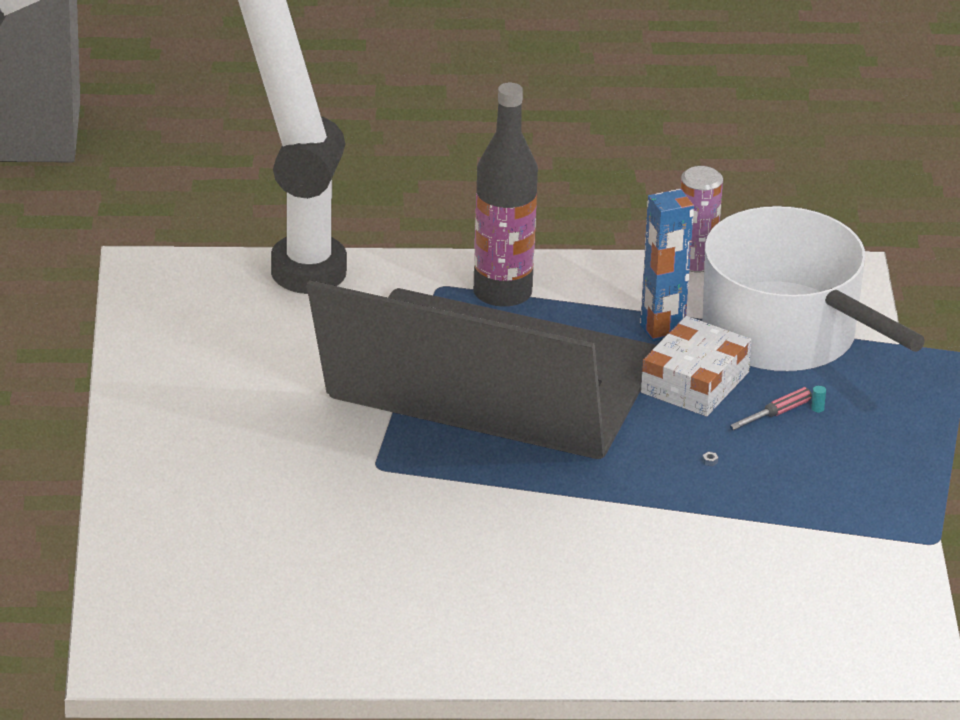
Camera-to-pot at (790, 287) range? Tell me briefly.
It's roughly 5.30 m from the lens.
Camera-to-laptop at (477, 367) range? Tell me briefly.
It's roughly 4.92 m from the lens.
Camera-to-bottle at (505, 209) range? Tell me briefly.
It's roughly 5.16 m from the lens.
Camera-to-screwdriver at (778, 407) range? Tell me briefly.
It's roughly 5.07 m from the lens.
